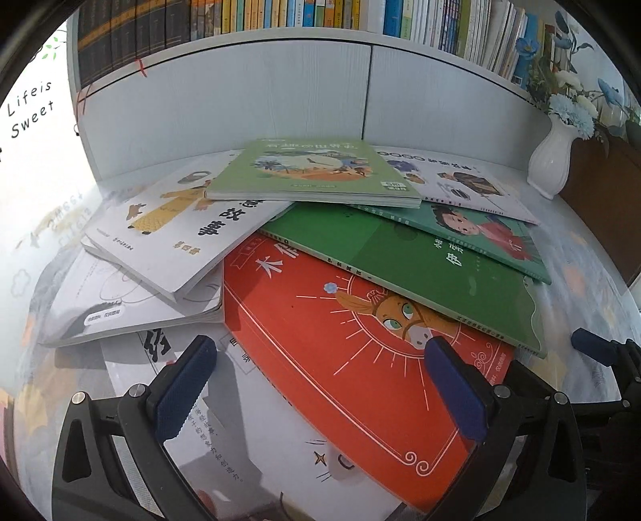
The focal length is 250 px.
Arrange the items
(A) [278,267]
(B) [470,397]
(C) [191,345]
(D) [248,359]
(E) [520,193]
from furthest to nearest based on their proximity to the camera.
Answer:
(E) [520,193], (A) [278,267], (D) [248,359], (C) [191,345], (B) [470,397]

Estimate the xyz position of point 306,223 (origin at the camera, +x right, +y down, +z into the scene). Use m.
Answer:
(-0.009, -0.033, 0.184)

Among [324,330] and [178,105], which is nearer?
[324,330]

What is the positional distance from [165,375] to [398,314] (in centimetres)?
12.1

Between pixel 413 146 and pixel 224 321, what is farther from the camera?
pixel 413 146

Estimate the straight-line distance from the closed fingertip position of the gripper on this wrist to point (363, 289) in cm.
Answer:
3.8

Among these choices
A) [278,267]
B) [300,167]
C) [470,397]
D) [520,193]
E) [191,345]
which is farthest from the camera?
[520,193]

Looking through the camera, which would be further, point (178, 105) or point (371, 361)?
point (178, 105)

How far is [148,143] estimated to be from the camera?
29.7cm

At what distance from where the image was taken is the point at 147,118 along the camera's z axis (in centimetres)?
26.5

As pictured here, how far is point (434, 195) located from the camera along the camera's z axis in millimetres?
240

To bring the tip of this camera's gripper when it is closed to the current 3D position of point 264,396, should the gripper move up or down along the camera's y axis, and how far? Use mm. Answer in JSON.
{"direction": "down", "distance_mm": 28}

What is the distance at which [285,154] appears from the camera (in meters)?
0.28

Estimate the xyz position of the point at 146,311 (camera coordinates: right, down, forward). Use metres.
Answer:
(-0.098, 0.025, 0.114)

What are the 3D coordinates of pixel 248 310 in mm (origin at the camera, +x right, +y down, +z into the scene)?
(-38, 24, 129)

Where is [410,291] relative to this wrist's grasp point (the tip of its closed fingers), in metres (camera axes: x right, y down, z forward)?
(0.056, -0.020, 0.009)

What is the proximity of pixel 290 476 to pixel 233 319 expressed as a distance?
86 mm

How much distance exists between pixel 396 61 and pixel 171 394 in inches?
17.62

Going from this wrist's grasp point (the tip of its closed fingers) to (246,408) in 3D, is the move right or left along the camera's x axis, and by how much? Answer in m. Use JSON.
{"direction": "left", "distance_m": 0.035}

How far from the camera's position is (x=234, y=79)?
0.859 feet

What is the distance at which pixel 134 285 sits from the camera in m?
0.13

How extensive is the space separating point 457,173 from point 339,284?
0.29 meters

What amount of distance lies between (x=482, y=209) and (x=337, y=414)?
264 mm

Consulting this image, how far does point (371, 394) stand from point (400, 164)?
0.30 metres

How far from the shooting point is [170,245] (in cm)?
13.7

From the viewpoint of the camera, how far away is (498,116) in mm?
324

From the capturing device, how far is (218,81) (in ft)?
0.85
